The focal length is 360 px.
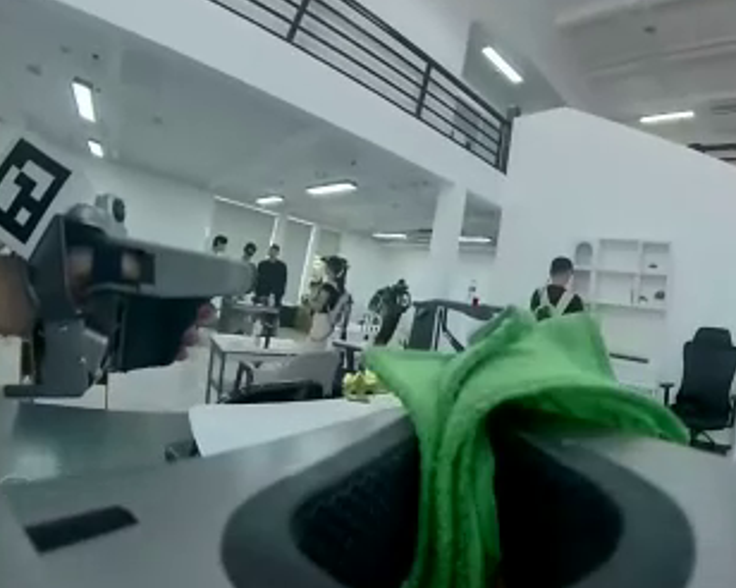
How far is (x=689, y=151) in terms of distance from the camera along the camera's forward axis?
6.216ft

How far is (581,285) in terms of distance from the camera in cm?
257.5

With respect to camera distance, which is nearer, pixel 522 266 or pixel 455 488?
pixel 455 488

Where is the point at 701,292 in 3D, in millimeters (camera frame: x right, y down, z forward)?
(2318, 86, 1854)

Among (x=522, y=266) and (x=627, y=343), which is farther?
(x=522, y=266)

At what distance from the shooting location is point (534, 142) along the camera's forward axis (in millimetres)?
2987

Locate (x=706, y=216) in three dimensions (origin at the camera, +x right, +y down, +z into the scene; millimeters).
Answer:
(2425, -492, 1818)

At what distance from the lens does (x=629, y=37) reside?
7.695 ft

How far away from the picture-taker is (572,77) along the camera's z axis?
9.908 ft

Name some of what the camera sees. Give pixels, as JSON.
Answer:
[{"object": "cloth", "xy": [471, 450]}]

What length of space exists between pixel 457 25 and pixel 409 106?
99.0 cm

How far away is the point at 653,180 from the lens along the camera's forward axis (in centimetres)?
212.5

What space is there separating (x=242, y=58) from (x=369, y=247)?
2920 mm

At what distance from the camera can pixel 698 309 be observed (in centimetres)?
186.4

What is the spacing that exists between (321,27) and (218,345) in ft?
7.699

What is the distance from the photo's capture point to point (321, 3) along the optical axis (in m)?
2.179

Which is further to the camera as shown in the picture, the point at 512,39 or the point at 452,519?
the point at 512,39

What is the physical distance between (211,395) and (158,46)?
223.6 centimetres
